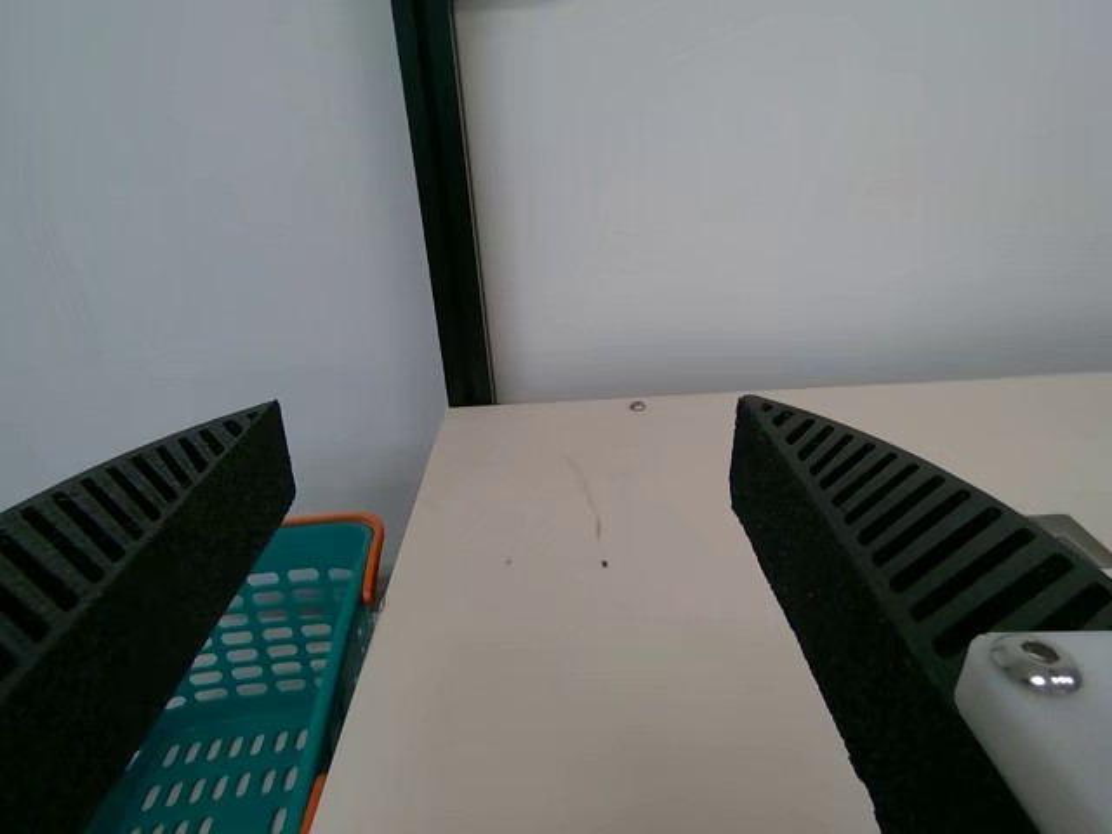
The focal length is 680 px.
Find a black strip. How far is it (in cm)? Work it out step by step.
Position in the image: (435, 77)
Edges: (421, 204), (469, 199)
Size in pixels = sqrt((469 - 421)^2 + (204 - 199)^2) = 48 px
Real size: about 3.8 cm
Distance = focal length * real size / size in pixels = 680 * 3.8 / 48 = 53.8 cm
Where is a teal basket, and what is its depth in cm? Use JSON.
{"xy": [230, 760], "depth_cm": 56.4}
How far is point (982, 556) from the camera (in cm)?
7.8
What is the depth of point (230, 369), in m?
0.638
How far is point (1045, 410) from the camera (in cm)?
53.7
